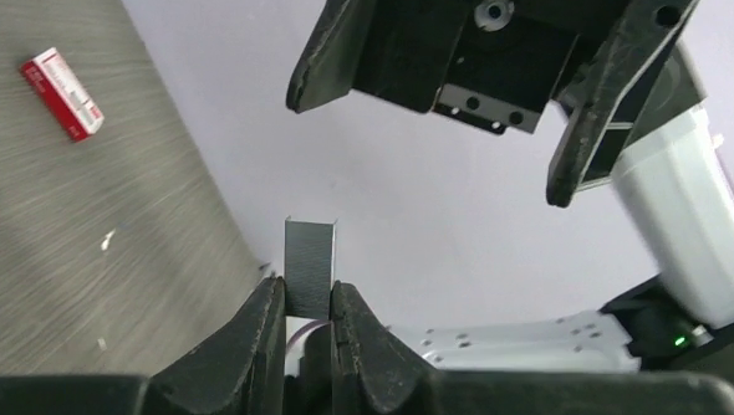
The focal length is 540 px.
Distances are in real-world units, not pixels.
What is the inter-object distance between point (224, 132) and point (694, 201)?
20.26 inches

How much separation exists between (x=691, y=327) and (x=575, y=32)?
0.964ft

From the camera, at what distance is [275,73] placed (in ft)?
2.182

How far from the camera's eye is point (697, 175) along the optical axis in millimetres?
353

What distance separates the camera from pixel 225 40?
0.652m

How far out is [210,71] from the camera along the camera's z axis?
2.168 feet

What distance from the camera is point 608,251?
0.744 metres

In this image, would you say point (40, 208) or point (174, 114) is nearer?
point (40, 208)

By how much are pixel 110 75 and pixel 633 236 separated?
26.33 inches

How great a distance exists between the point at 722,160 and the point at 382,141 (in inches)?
16.27

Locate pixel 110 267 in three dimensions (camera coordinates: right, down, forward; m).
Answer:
(-0.195, 0.046, 0.388)

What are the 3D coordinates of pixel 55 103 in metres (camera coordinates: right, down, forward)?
(-0.238, -0.080, 0.390)

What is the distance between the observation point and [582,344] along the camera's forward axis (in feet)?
1.398

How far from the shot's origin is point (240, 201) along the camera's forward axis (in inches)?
27.93

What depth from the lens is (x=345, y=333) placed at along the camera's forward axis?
0.329 ft

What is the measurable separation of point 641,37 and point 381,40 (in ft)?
0.338

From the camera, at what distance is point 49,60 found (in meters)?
0.390

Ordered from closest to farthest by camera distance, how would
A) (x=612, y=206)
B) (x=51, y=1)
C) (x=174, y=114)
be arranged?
(x=51, y=1)
(x=174, y=114)
(x=612, y=206)

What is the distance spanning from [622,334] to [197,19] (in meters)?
0.563

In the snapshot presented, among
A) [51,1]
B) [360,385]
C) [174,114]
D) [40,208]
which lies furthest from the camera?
[174,114]

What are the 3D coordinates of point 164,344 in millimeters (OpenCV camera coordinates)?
(-164, 111, 417)

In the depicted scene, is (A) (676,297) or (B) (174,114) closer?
(A) (676,297)
